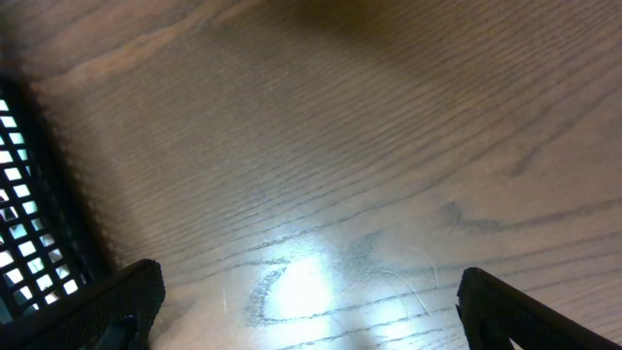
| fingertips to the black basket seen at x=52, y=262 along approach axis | 95 mm |
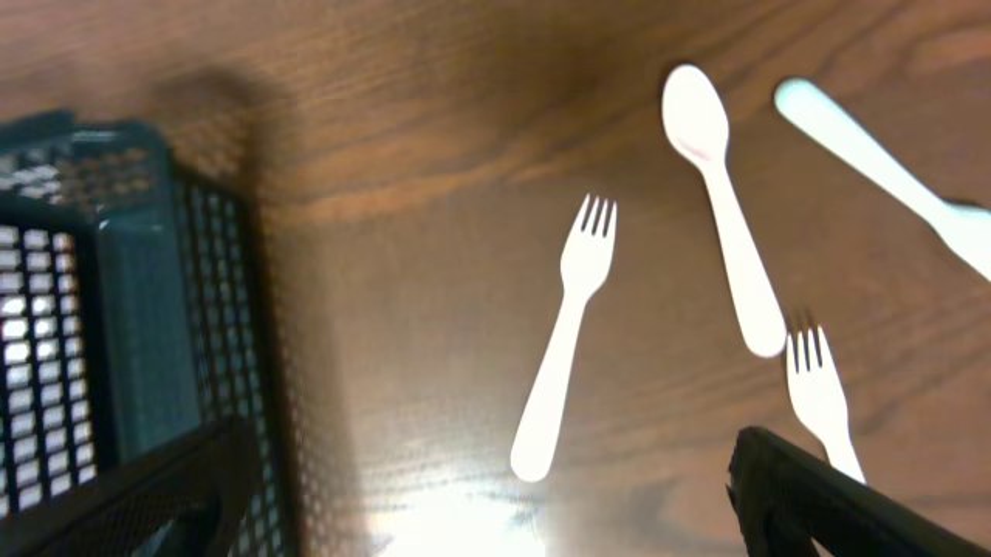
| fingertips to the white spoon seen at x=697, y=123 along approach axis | 215 mm |
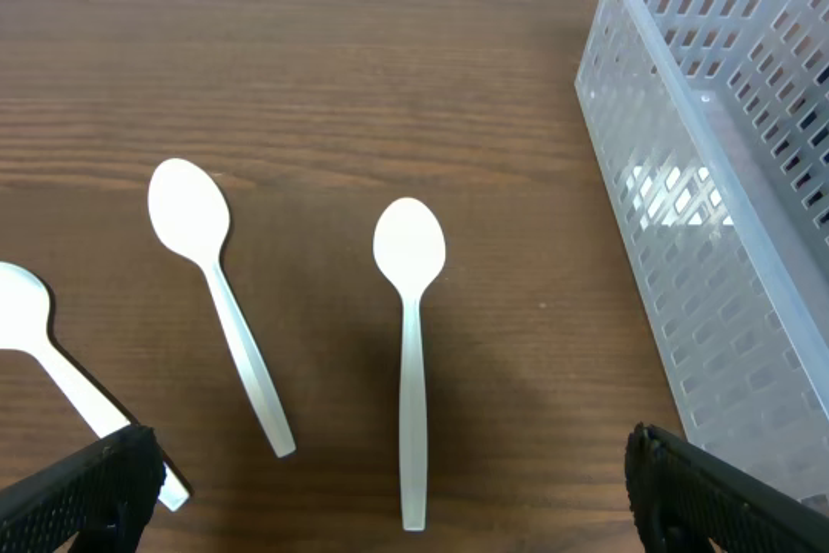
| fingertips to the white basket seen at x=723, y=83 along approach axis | 294 mm |
